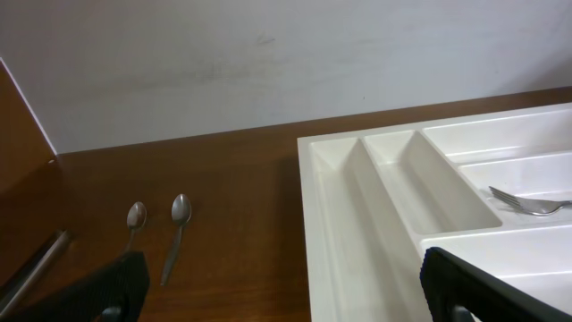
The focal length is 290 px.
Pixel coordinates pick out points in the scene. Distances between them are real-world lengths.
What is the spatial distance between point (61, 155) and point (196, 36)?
1.423 feet

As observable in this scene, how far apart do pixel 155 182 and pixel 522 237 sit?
496mm

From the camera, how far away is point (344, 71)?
22.82 inches

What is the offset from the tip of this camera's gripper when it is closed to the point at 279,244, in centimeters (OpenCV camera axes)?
(-0.8, 6.2, 24.0)

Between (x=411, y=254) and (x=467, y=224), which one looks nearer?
(x=411, y=254)

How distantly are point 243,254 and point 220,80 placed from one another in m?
0.383

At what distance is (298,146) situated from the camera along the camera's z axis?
0.428 meters

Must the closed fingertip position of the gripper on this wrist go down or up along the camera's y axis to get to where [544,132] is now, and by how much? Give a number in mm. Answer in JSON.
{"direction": "up", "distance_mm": 76}

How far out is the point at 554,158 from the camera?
1.166 ft

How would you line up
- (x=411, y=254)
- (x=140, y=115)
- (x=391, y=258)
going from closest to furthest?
1. (x=411, y=254)
2. (x=391, y=258)
3. (x=140, y=115)

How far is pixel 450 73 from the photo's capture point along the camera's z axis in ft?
1.909

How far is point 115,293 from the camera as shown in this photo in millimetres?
78

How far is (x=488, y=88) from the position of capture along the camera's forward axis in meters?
0.596

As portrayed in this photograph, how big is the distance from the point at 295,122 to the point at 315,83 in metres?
0.092

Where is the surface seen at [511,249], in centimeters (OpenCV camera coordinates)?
(19.1, 7.4, 24.5)

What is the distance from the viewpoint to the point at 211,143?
0.600 meters

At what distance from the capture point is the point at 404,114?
0.587 metres

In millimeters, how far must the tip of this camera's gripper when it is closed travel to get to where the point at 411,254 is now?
202

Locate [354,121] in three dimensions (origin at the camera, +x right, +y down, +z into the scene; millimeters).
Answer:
(138, -83, 597)

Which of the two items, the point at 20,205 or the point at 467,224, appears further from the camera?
the point at 20,205

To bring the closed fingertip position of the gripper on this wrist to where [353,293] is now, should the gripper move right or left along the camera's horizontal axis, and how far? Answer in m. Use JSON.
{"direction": "right", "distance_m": 0.063}

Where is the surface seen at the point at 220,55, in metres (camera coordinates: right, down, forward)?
(-0.131, -0.206, 0.564)

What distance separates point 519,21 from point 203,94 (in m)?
0.622

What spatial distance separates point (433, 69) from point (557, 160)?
0.956ft

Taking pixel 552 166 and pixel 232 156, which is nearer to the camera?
pixel 552 166

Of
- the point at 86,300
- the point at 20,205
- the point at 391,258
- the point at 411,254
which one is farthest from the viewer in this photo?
the point at 20,205

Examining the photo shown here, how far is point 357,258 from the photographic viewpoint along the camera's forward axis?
0.998 feet
